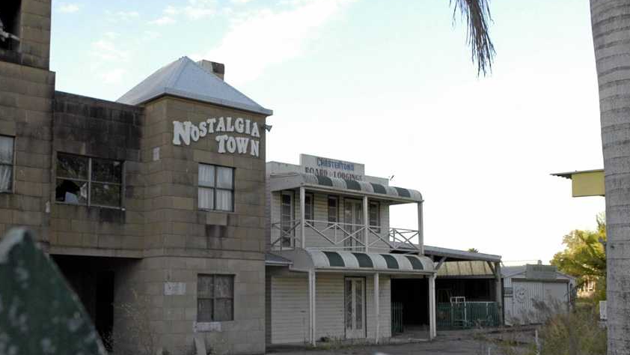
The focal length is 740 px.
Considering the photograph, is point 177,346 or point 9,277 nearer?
point 9,277

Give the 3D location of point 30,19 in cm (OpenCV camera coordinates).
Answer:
(-685, -381, 1755)

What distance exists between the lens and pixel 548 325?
10.2 m

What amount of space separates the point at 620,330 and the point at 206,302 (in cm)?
1515

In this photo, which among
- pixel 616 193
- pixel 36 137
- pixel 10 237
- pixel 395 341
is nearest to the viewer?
pixel 10 237

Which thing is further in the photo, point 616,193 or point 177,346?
point 177,346

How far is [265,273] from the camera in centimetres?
2359

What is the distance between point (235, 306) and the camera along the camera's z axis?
67.0 ft

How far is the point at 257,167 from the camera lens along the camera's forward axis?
851 inches

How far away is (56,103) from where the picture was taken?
17917mm

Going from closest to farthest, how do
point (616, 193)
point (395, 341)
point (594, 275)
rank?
point (616, 193) → point (395, 341) → point (594, 275)

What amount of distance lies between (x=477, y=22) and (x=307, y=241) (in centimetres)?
1839

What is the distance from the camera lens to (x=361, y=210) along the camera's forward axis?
95.1ft

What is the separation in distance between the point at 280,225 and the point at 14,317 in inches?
971

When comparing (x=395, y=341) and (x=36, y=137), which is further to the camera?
(x=395, y=341)

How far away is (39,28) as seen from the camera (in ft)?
58.0

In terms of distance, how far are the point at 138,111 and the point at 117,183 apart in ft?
6.97

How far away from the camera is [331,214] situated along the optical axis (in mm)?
27812

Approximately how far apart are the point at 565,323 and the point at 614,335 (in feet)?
13.1

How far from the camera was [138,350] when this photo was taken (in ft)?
61.0

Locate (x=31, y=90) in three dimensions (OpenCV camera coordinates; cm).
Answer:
(-675, -206, 1726)

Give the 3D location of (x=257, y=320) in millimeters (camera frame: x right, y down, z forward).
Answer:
(-1655, 4070, 20924)

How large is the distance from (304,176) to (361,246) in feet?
15.3
